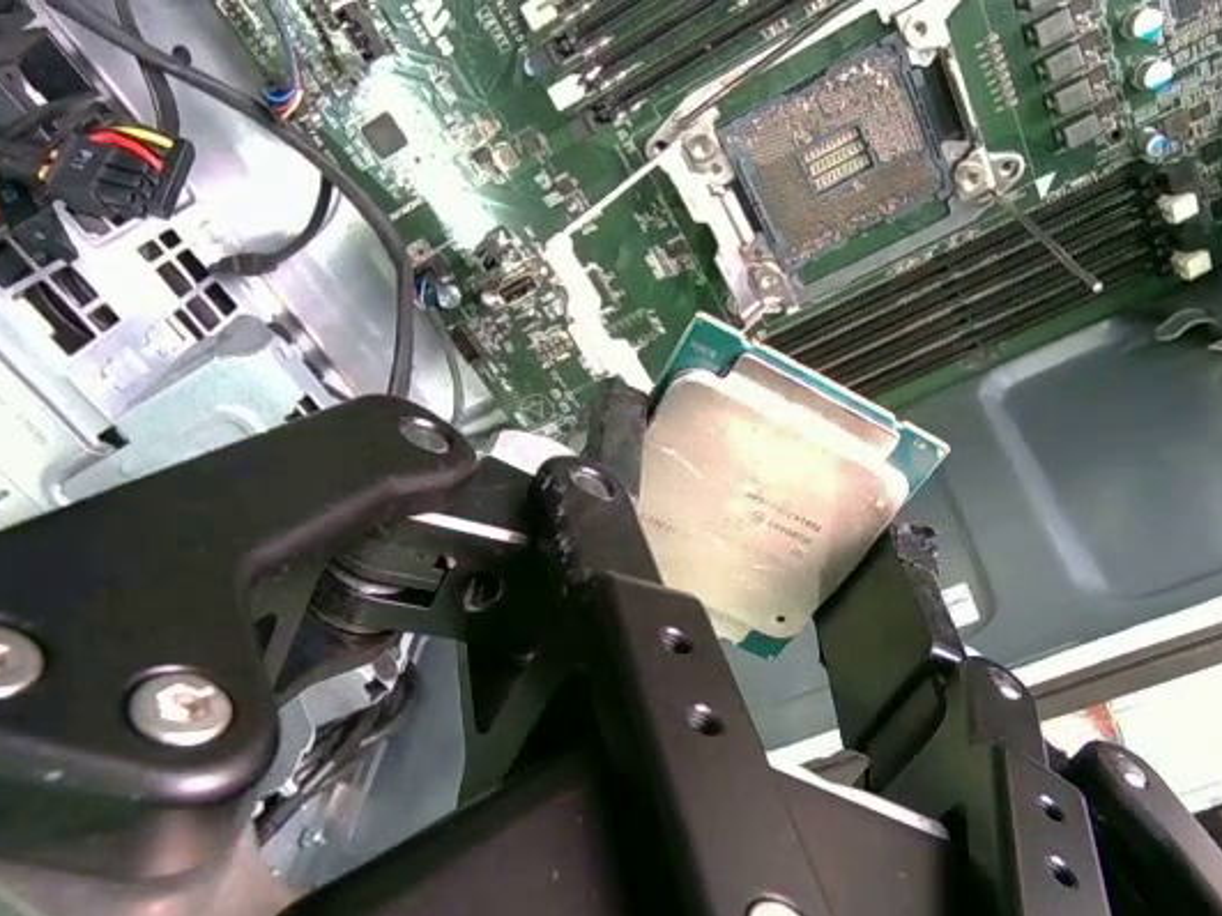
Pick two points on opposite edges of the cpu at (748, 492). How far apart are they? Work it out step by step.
Physical size ≈ 4.1 cm
Edge pixels: (645, 436), (864, 555)
Apparent size = √((864 − 645)² + (555 − 436)²) = 249 px
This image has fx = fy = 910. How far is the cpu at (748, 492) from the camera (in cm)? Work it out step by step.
Depth = focal length × physical size / apparent size = 910 × 4.1 / 249 = 15.0 cm
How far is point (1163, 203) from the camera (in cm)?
27.4
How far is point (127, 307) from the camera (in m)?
0.273
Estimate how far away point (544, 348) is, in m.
0.322
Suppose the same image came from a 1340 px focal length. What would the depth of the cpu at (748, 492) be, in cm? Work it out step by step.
Depth = focal length × physical size / apparent size = 1340 × 4.1 / 249 = 22.1 cm
